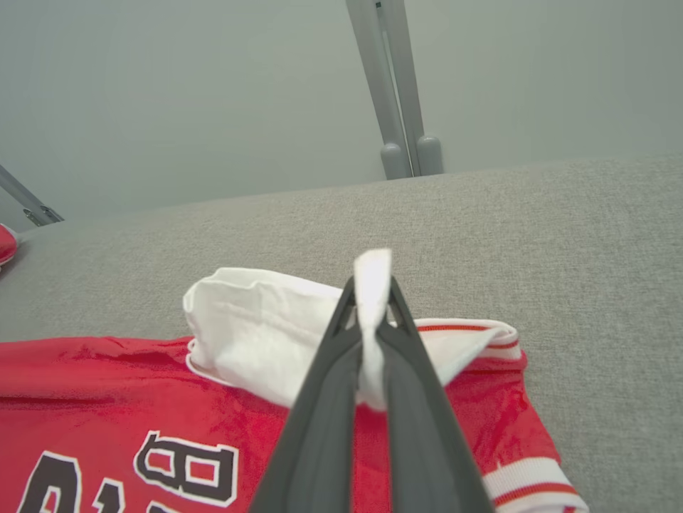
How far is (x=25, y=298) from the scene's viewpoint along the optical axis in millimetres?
372

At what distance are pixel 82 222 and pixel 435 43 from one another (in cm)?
54.5

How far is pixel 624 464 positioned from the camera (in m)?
0.134

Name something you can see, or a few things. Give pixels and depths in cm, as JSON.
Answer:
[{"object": "metal post", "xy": [403, 84], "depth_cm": 54.5}]

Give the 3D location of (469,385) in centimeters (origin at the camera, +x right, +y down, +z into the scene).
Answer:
(6.1, 6.2, 16.6)

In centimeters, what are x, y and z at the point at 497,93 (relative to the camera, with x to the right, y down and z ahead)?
(23.8, -24.8, 52.0)

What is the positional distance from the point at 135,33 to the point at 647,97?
0.793 m

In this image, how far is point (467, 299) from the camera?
20.7 centimetres

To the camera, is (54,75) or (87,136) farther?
(87,136)

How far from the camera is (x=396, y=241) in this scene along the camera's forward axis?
262 millimetres

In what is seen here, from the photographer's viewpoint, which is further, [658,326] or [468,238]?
[468,238]

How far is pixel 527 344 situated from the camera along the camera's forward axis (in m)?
0.179

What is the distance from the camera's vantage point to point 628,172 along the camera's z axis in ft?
0.817

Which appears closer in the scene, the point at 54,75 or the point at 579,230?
the point at 579,230

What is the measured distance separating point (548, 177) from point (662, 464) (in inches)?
8.15

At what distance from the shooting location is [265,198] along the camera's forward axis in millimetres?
389

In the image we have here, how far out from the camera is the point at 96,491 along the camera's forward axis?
193 millimetres

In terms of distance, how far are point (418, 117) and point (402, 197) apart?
0.338m
